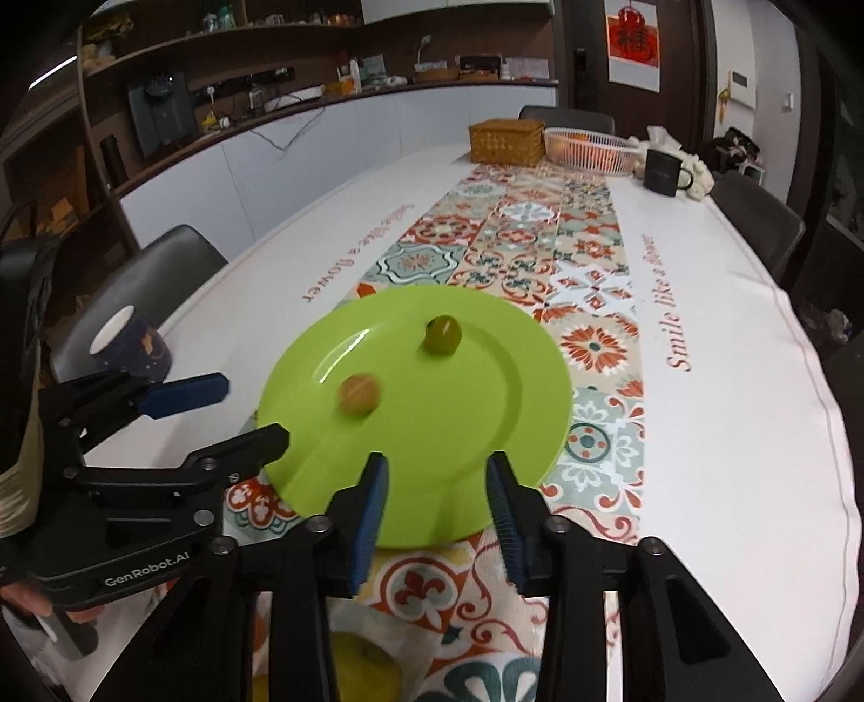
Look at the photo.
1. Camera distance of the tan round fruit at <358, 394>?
Looks like 21.4 cm.
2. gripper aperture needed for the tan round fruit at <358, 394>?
It's about 3.0 cm across.
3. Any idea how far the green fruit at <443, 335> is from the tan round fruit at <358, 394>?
I'd say 7.5 cm.
